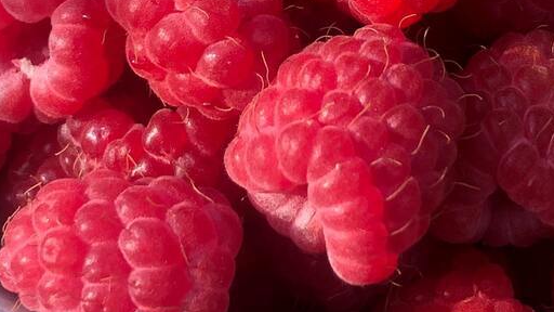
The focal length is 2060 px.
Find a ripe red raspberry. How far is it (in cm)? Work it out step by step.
Pixel: (351, 150)
Endpoints: (316, 251), (390, 30)
Size in the image = sqrt((390 - 316)**2 + (251 - 30)**2) = 233 px
Actual size ~ 2.1 cm
Depth = focal length * actual size / size in the image = 2060 * 2.1 / 233 = 18.6 cm
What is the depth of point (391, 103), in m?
0.18
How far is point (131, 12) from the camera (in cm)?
19.4
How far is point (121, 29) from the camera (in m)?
0.20
